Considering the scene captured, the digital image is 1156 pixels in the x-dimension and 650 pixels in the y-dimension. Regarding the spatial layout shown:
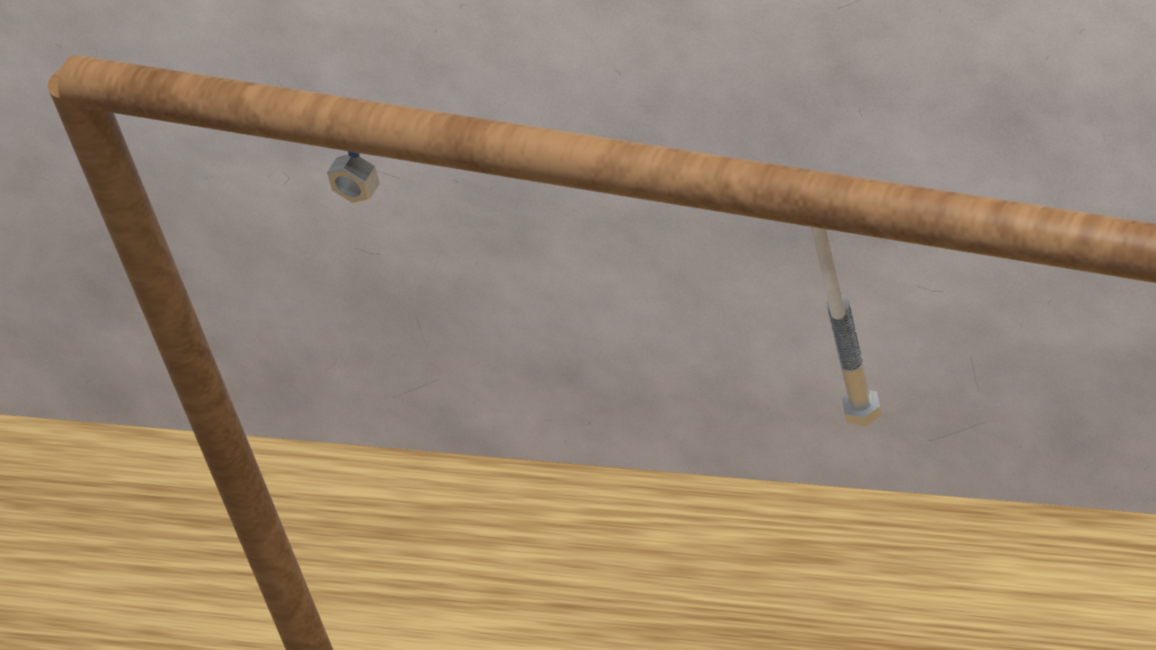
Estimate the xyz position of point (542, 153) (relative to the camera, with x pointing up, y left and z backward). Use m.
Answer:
(0.036, 0.007, -0.768)

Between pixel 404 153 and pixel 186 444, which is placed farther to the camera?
pixel 186 444

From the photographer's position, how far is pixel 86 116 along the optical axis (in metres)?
0.825

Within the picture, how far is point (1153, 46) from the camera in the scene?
1.284m

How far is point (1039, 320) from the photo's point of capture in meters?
1.407

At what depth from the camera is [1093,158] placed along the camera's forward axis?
4.375ft

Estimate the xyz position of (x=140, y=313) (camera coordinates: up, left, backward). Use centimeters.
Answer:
(0.5, 18.6, -156.6)

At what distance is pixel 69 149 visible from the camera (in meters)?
1.497

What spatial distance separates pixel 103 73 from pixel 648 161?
5.28 inches

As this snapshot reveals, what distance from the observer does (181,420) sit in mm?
1615

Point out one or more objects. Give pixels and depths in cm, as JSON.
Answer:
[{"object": "bolt", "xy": [853, 371], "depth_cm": 78.5}]

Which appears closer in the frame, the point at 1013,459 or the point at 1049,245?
the point at 1049,245

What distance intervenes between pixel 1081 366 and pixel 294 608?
54.5 cm

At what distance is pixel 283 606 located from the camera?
947 millimetres

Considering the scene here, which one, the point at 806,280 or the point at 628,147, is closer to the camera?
the point at 628,147

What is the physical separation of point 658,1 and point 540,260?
0.163m

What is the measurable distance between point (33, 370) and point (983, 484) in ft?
1.399

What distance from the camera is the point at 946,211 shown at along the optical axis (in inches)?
28.77
